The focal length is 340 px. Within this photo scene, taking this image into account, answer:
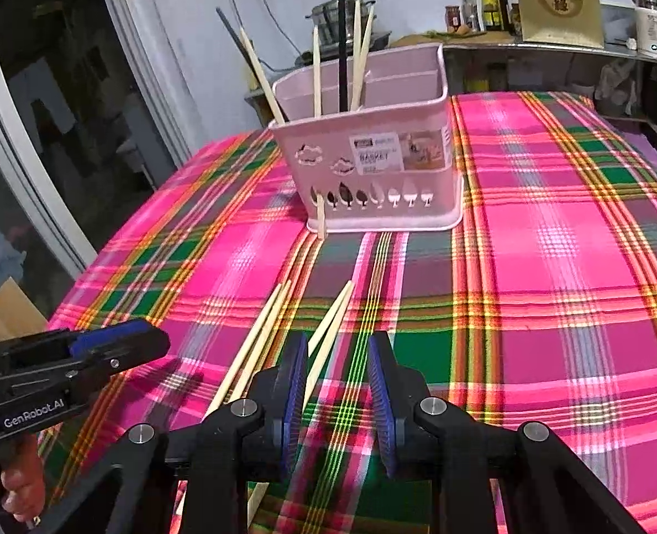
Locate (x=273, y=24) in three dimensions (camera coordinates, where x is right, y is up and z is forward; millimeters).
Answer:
(-275, 1175, 1330)

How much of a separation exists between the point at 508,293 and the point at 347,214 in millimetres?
155

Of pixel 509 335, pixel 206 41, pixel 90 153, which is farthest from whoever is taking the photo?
pixel 90 153

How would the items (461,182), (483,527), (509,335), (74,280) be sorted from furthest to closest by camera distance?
(74,280), (461,182), (509,335), (483,527)

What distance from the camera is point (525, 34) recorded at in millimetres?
785

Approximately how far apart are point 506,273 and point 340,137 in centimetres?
15.8

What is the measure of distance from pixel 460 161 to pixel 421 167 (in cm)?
13.4

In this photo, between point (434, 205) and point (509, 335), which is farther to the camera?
point (434, 205)

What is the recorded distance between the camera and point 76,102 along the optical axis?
2018mm

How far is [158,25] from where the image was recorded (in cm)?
88.5

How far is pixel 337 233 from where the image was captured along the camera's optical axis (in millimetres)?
310

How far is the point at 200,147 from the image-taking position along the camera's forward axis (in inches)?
47.67

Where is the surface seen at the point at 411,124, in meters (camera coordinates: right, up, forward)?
(0.058, 0.100, 0.219)

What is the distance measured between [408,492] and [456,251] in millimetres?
175

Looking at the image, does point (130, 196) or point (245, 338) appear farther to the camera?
point (130, 196)

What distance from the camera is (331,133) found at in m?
0.246

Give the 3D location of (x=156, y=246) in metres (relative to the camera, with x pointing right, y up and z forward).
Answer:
(-0.226, 0.025, 0.407)

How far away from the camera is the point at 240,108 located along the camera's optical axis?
50.83 inches

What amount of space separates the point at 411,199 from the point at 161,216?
15.43 inches

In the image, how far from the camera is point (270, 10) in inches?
54.74

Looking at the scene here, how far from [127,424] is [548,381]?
28.7 cm

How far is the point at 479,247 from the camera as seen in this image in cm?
24.2

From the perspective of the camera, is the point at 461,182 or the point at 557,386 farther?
the point at 461,182
